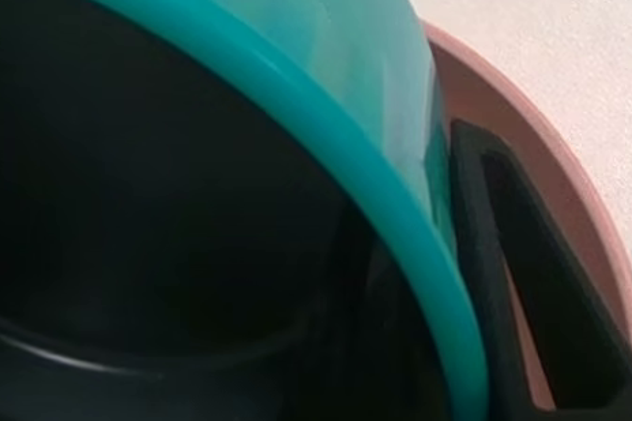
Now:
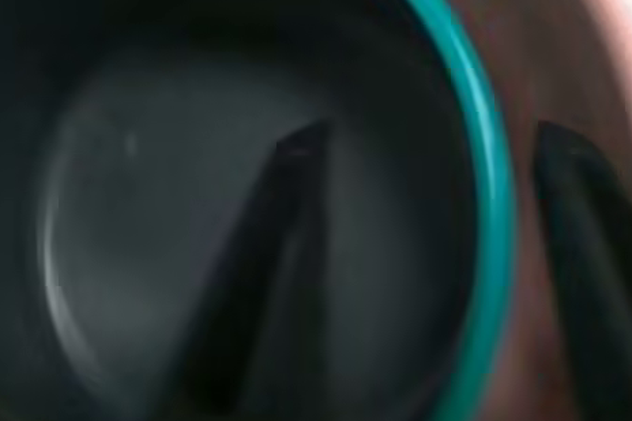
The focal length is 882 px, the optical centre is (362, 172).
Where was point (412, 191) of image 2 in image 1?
out of view
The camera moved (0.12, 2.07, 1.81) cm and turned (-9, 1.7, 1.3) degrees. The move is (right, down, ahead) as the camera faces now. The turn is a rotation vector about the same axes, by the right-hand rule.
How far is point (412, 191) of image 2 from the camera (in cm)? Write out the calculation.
Same point in image 1: out of view, so can't triangulate
Depth by eye ≈ 19.2 cm
